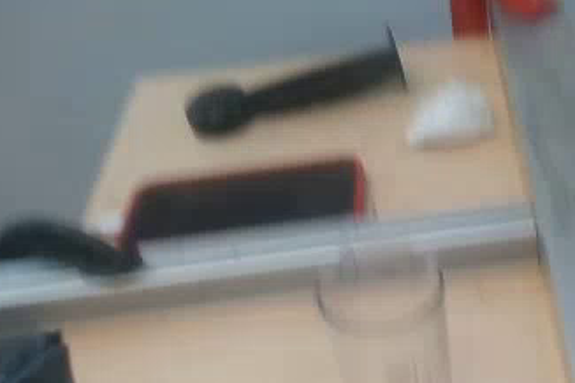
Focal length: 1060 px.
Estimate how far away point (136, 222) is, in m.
0.647
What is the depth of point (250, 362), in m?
0.557
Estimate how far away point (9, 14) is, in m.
0.940
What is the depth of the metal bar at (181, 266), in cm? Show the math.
Actual span ≈ 3.5 cm
Edges: (178, 241), (186, 301)
Span in the image = √((186 - 178)² + (301 - 241)²) = 61 px
Depth = focal length × actual span / span in the image = 1060 × 3.5 / 61 = 60.8 cm
